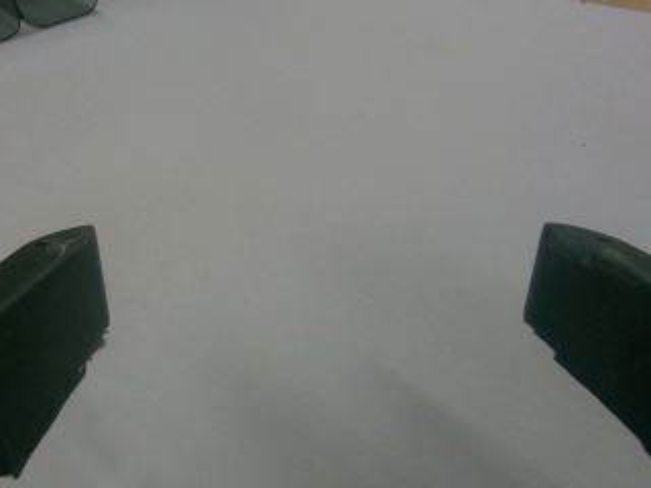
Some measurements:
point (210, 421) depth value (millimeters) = 119
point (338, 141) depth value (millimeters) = 216
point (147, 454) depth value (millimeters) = 112
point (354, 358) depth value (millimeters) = 135
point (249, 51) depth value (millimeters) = 283
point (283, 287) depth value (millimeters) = 153
